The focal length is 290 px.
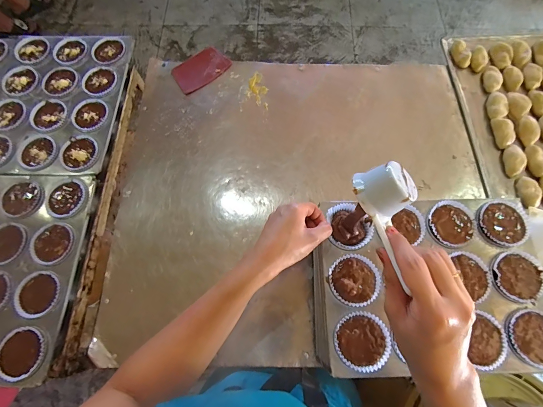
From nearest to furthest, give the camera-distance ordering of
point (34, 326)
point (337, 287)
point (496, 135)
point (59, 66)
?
point (337, 287), point (34, 326), point (496, 135), point (59, 66)

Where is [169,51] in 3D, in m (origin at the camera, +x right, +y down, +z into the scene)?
(-0.652, -0.976, 1.866)

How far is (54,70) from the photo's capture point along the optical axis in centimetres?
63.2

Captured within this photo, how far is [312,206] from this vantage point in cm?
41.3

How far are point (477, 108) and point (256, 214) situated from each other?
0.528 metres

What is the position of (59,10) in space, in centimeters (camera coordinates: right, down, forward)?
(-150.2, -137.8, 209.6)

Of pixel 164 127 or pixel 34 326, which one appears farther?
pixel 164 127

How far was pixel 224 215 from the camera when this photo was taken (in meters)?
0.535

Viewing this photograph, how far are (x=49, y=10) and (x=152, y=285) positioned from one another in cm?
254.1

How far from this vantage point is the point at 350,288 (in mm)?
400

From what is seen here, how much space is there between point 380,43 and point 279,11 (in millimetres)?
726

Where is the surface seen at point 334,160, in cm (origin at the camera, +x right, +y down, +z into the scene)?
(12.6, -8.6, 57.7)

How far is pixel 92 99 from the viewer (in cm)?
60.8

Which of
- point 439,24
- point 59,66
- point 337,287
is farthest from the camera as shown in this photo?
point 439,24

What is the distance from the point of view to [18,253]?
51.0cm

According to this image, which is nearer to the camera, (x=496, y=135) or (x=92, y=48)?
(x=496, y=135)

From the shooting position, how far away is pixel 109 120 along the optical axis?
1.929 ft

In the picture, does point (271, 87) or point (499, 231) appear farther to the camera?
point (271, 87)

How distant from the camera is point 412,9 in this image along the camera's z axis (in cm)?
196.3

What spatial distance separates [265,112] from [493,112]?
0.482m

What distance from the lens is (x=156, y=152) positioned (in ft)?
1.917

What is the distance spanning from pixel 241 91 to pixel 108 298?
1.538 ft

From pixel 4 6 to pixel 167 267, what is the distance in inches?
101.60
